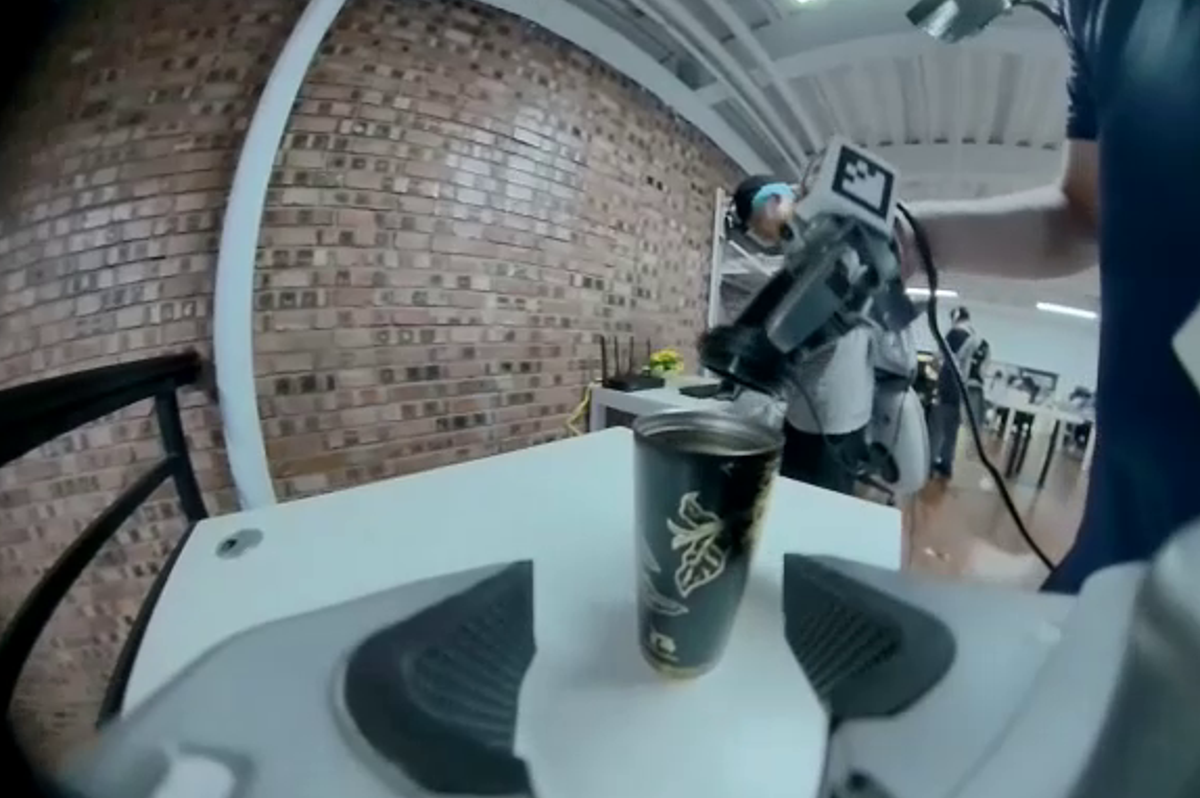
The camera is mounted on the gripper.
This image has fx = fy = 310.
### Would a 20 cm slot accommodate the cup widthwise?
Yes.

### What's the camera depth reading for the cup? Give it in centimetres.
Around 17.6 cm.

